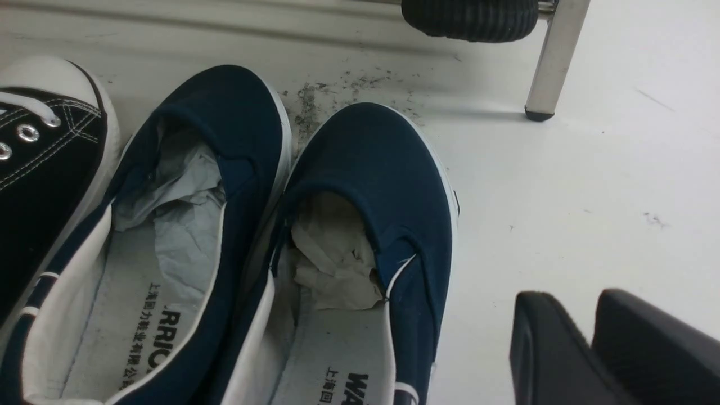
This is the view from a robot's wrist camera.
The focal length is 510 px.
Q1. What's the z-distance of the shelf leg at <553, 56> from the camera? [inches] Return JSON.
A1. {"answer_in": 14}

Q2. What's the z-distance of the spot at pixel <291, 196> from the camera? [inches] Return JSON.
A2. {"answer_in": 8}

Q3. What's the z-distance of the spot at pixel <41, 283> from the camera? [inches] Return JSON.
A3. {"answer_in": 7}

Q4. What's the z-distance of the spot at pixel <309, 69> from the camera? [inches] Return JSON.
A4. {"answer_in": 17}

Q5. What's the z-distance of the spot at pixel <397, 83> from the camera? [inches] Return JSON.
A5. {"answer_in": 17}

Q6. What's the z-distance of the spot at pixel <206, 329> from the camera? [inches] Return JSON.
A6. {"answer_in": 8}

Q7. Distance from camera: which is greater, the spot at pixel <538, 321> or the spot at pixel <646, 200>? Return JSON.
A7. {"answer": "spot at pixel <646, 200>"}

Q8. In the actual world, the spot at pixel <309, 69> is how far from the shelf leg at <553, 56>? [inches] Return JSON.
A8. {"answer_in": 8}

